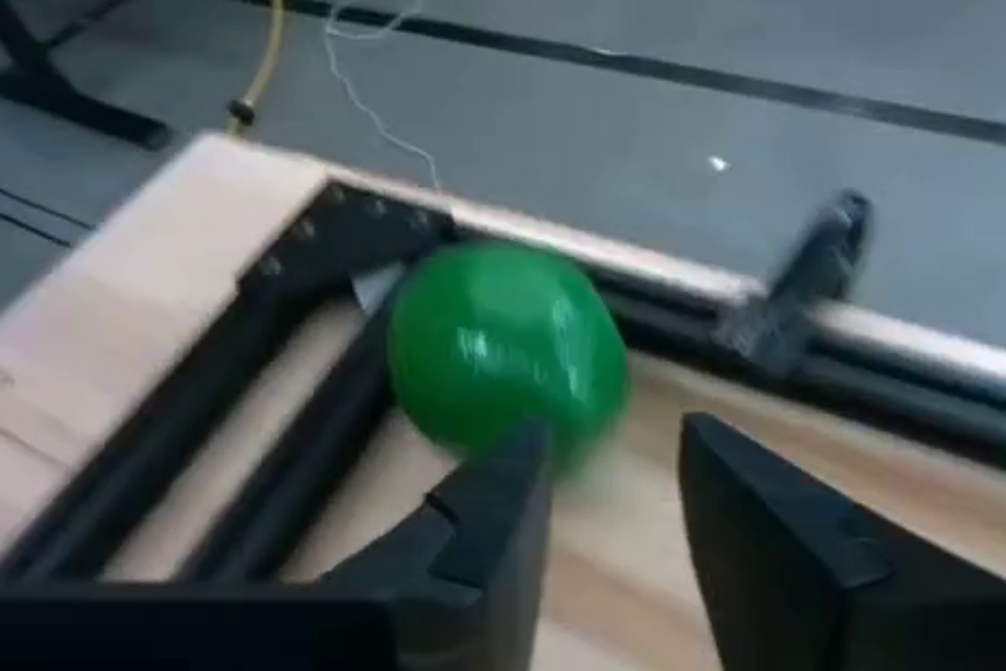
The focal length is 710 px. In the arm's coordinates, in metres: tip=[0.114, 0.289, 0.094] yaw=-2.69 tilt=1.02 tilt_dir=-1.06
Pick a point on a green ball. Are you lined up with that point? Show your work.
Green ball: pixel (506, 347)
Going straight down, the gripper lands at: (635, 641)
Gap right in the image ≈ -0.032 m
Gap up in the image ≈ 0.065 m
Image right, in the arm's axes = (cos(yaw), sin(yaw)) = (cos(-2.69), sin(-2.69)) = (-0.900, -0.436)
Image up, in the arm's axes = (-sin(yaw), cos(yaw)) = (0.436, -0.900)
Move = gap right × image right + gap up × image up = -0.032 × (-0.900, -0.436) + 0.065 × (0.436, -0.900) = (0.057, -0.045) m
New position = tip + move = (0.114, 0.289) + (0.057, -0.045) = (0.171, 0.244) m
Distance to move = √(0.057² + (-0.045)²) = 0.073 m
Lined up (within 0.02 m)? 0.073 ≥ 0.02, so no
